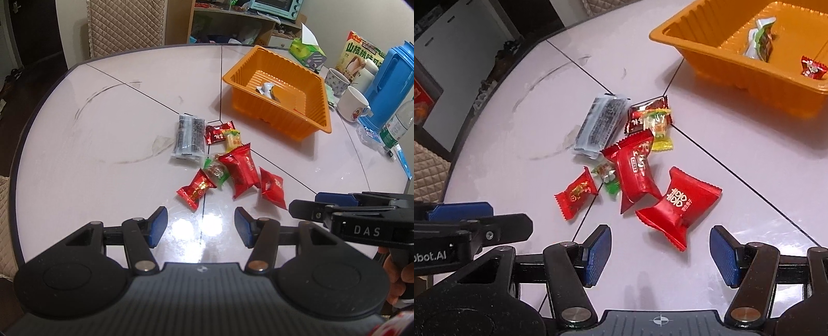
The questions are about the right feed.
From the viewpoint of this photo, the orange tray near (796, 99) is 22 centimeters away.
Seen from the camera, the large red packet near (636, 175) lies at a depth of 24 centimeters.
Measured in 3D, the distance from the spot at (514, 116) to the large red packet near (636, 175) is 31 centimeters.
